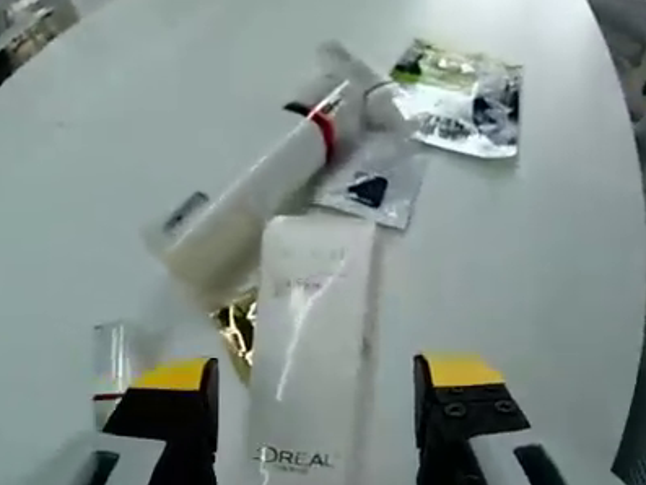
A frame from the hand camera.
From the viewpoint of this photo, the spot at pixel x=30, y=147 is 30.4 centimetres away.
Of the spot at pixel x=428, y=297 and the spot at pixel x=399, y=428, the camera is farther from the spot at pixel x=428, y=297.
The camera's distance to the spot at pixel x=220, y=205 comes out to 17.4 centimetres.
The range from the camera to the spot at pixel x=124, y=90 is 32.6 centimetres.
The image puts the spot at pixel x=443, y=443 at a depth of 7.2 centimetres.
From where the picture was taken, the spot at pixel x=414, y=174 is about 21.4 centimetres away.
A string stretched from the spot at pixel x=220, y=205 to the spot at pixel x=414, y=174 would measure 12.2 centimetres.
